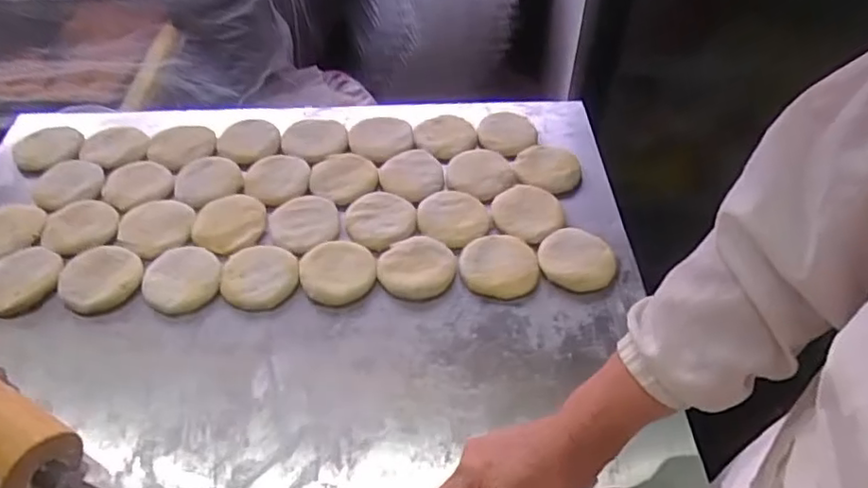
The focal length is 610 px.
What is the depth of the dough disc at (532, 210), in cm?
73.1
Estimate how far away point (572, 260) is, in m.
0.676
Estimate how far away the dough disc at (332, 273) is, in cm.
66.9
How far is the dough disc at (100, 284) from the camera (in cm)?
66.1
